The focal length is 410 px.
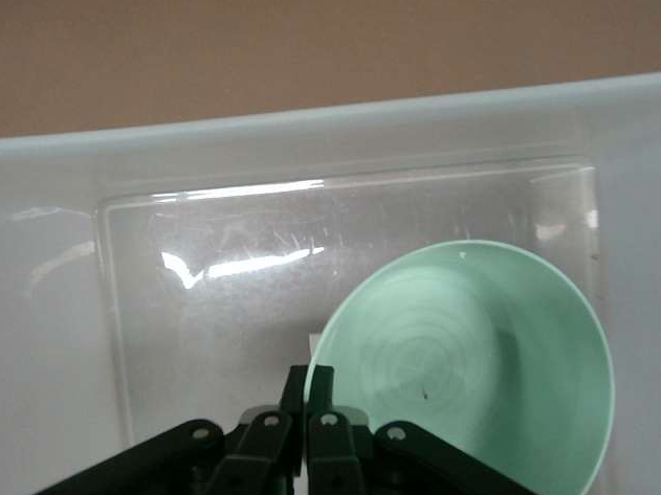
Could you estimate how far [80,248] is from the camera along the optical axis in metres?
0.228

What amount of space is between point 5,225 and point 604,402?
0.861 ft

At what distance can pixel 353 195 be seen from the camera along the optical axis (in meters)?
0.239

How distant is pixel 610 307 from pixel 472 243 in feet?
0.477

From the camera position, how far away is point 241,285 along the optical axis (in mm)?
244

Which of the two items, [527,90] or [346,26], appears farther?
[346,26]

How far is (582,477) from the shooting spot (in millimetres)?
146

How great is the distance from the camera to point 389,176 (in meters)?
0.238

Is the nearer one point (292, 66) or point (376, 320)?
point (376, 320)

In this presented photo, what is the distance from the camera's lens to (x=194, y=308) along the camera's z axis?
24.6 cm

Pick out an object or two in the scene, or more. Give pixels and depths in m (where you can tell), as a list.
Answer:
- green bowl (479, 363): 0.190 m
- clear box (207, 143)

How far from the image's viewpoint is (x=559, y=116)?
0.160 m

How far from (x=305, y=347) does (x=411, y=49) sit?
187 millimetres

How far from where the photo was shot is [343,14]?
0.237m

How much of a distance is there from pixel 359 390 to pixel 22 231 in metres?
0.178

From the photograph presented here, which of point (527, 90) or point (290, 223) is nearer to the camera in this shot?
point (527, 90)

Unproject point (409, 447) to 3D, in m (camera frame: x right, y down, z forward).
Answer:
(0.020, 0.051, 0.103)

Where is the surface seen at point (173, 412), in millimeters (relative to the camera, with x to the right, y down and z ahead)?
(-97, 102, 249)
